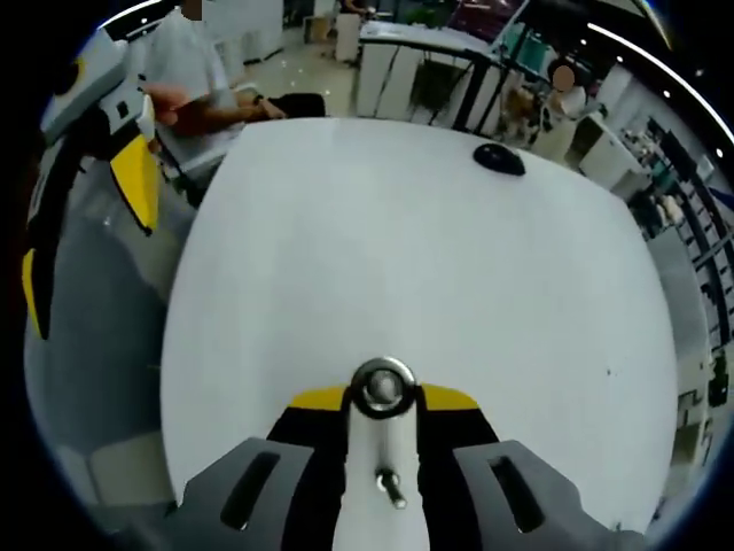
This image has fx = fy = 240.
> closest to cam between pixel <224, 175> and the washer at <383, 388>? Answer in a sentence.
In this photo, of pixel <224, 175> and the washer at <383, 388>, the one closer to the camera is the washer at <383, 388>.
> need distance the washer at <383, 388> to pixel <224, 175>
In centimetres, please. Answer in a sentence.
The 3D distance between the washer at <383, 388> and pixel <224, 175> comes to 34.6 cm.
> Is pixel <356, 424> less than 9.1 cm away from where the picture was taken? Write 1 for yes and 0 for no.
0
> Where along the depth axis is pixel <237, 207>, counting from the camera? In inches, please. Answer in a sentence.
Relative to the camera, pixel <237, 207> sits at a depth of 10.2 in.
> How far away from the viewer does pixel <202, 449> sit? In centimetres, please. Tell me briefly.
The camera sees pixel <202, 449> at a depth of 14.3 cm.
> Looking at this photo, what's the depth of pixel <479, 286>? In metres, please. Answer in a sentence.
Seen from the camera, pixel <479, 286> lies at a depth of 0.251 m.
